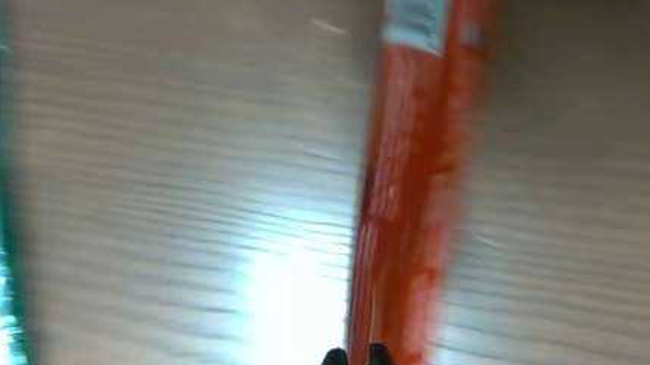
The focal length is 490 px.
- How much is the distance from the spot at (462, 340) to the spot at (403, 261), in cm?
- Straight line: 3.5 cm.
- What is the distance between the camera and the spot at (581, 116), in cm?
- Its depth is about 14.5 cm.
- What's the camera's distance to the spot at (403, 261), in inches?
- Somewhere near 6.4 in.
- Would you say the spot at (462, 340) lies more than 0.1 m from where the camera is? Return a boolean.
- true
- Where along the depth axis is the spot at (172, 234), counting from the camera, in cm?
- Approximately 17.6 cm.
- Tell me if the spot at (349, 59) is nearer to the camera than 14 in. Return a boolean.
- true
